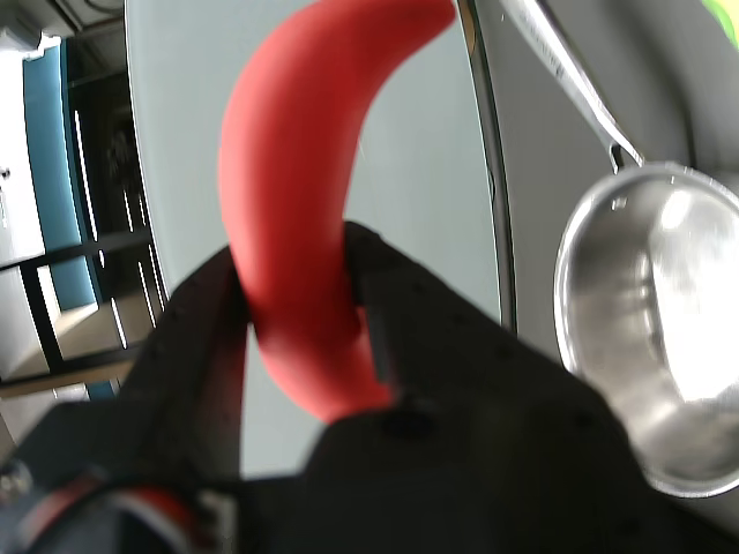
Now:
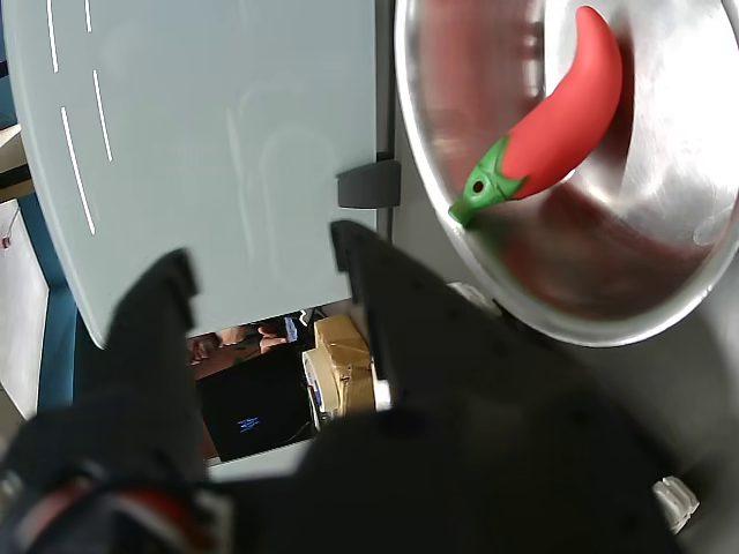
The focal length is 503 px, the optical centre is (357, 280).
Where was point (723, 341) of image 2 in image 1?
out of view
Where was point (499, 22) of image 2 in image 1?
[617, 275]
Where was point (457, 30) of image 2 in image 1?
[591, 290]
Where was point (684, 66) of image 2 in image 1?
out of view
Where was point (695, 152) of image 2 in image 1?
out of view
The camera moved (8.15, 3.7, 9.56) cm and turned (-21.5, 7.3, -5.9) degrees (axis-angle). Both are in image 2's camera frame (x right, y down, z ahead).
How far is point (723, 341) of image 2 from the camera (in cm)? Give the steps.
In image 1: out of view, so can't triangulate
Estimated depth ≈ 20.6 cm
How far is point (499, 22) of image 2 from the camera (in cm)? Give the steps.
In image 1: (617, 275)
Lens distortion: too large to triangulate
Estimated depth ≈ 25.6 cm
